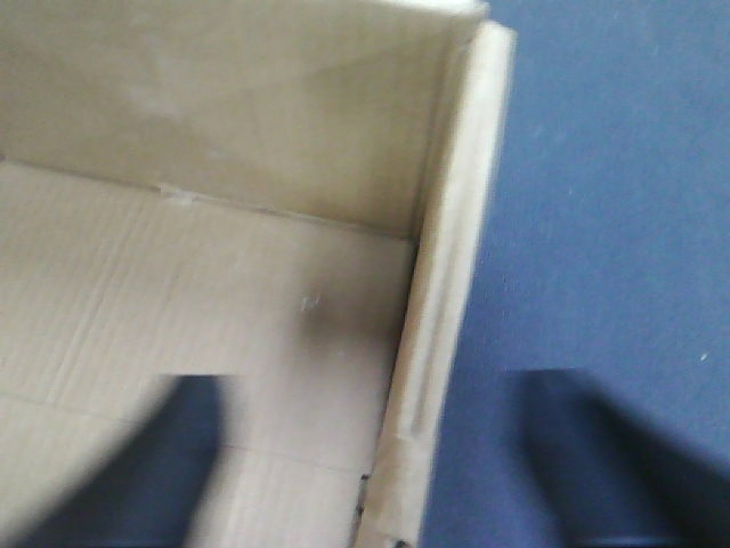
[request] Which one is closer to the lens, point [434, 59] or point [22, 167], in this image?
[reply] point [434, 59]
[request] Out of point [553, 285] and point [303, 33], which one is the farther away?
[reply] point [553, 285]
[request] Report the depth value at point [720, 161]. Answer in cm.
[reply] 41.6cm
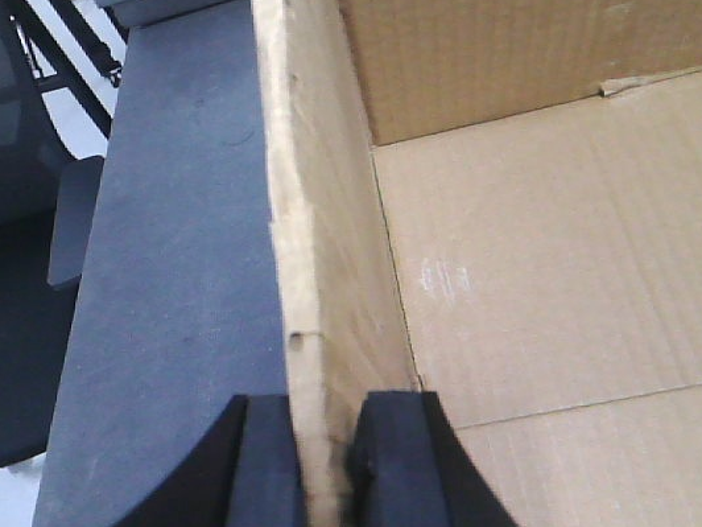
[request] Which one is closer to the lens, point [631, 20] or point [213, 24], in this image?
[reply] point [631, 20]
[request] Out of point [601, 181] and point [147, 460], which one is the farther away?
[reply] point [147, 460]
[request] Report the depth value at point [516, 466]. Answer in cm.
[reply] 26.7cm
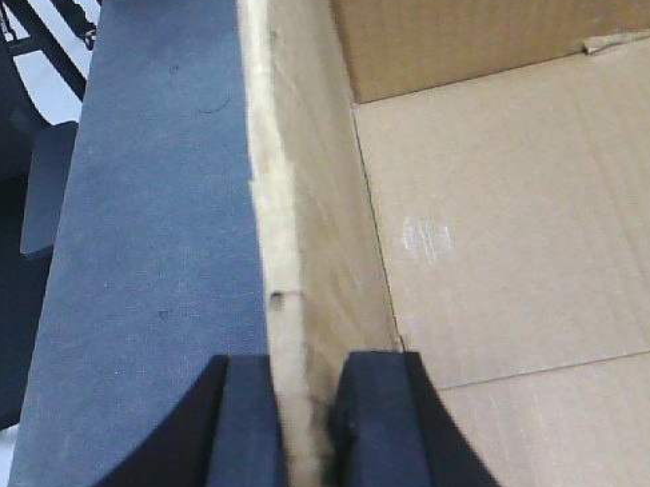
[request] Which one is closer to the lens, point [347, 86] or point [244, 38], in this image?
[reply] point [244, 38]
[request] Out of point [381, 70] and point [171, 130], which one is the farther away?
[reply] point [171, 130]
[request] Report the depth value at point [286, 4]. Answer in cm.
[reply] 14.3cm
